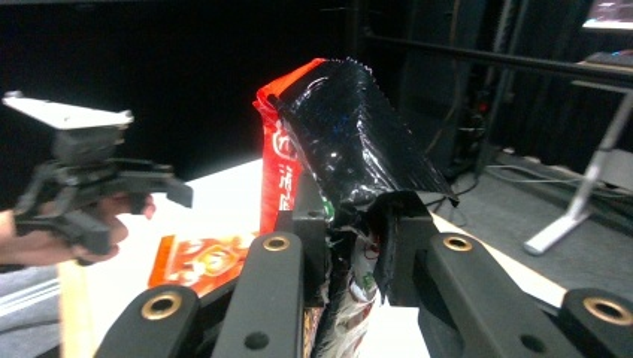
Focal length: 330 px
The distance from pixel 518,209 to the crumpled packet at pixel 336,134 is 187.5 centimeters.
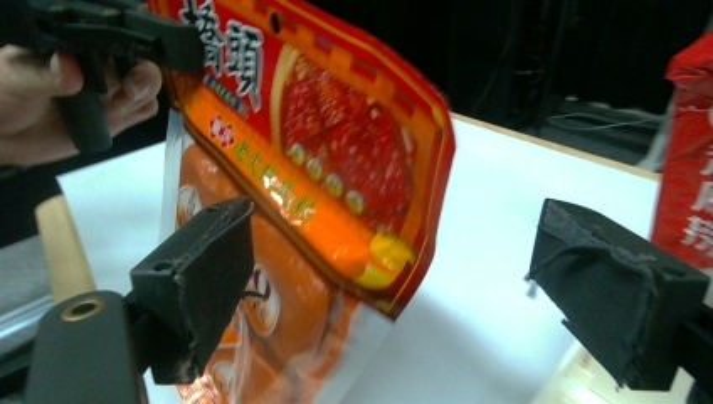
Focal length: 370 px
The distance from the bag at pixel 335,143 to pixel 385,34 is 157.7 centimeters.
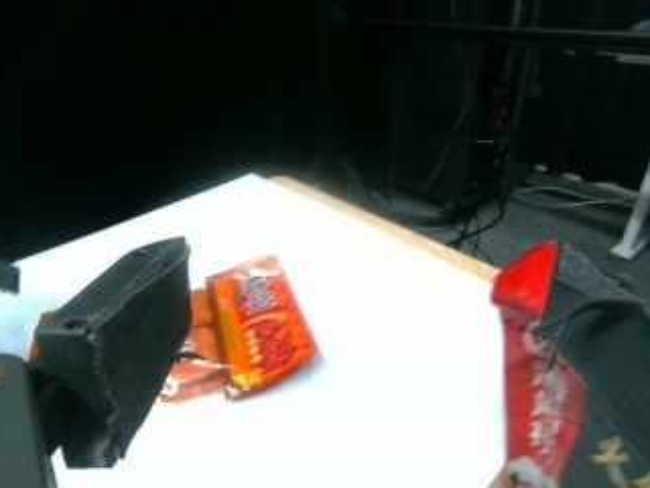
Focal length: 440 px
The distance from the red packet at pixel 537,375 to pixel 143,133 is 128.7 centimeters.
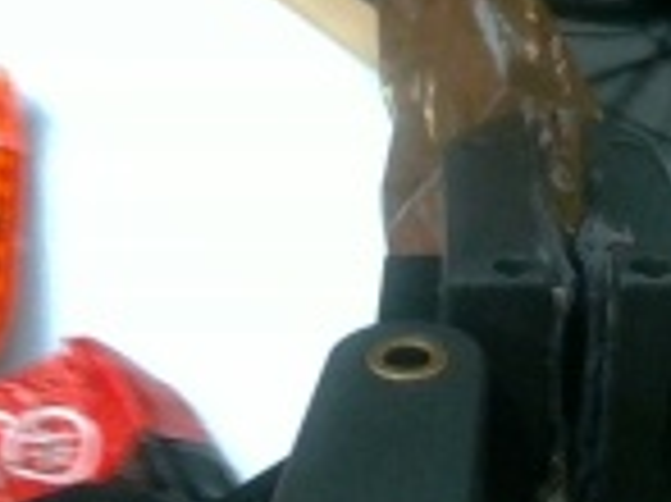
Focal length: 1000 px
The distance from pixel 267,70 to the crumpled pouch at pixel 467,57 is 39.8 centimeters.
